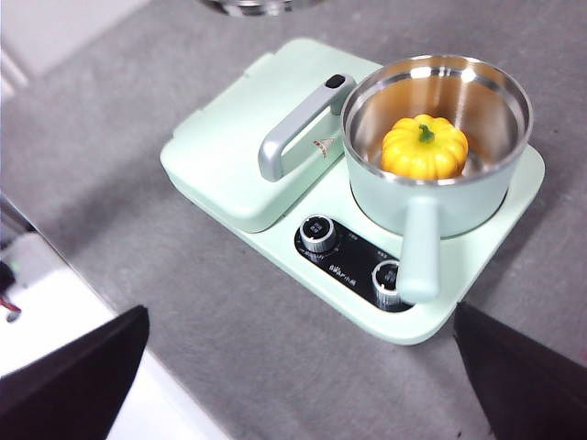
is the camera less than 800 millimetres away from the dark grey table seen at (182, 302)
yes
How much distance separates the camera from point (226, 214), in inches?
16.5 inches
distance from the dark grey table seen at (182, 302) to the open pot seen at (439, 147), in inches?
12.3 inches
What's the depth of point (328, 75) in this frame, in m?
0.484 metres
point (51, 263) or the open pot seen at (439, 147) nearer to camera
the open pot seen at (439, 147)
